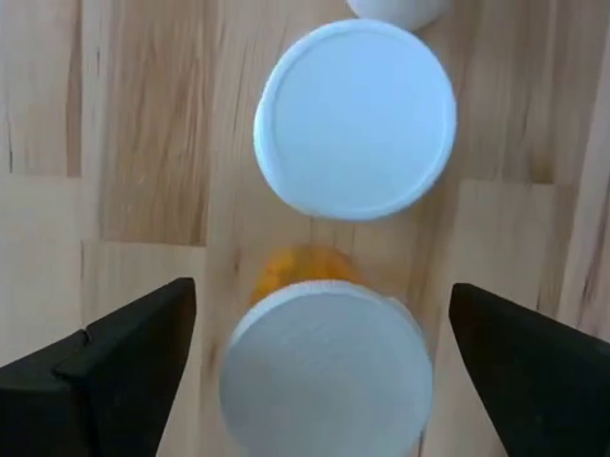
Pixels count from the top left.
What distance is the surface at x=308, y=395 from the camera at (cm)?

8.4 centimetres

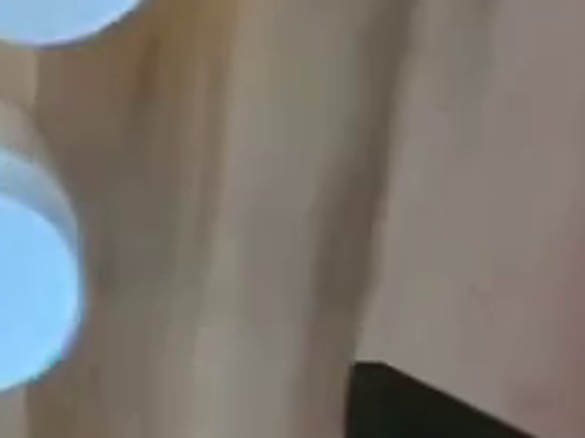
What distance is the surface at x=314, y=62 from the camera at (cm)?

21.9 centimetres

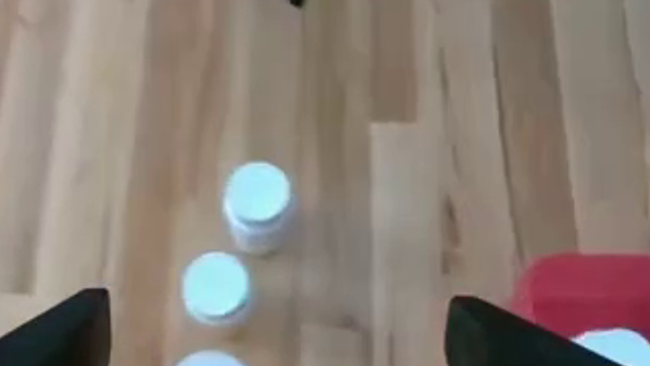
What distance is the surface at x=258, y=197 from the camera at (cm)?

37.6 centimetres

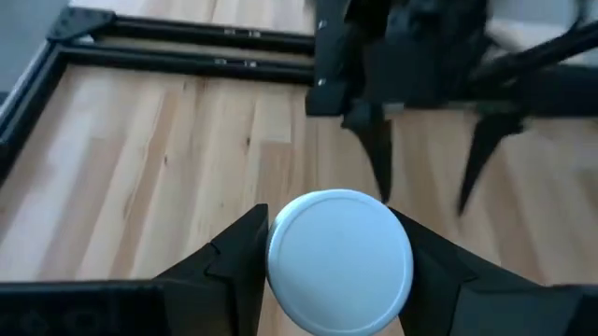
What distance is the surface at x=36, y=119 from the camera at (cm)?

33.1 centimetres

